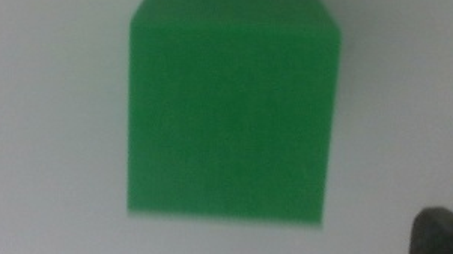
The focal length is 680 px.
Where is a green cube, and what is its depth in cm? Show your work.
Location: (234, 47)
Endpoints: (129, 96), (332, 110)
Size in pixels = √((332 - 129)² + (110 - 96)²) = 203 px
Real size ≈ 4.6 cm
Distance from the camera = focal length × real size / size in pixels = 680 × 4.6 / 203 = 15.4 cm
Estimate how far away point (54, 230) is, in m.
0.230
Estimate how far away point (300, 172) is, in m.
0.159
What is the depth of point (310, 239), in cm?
22.5
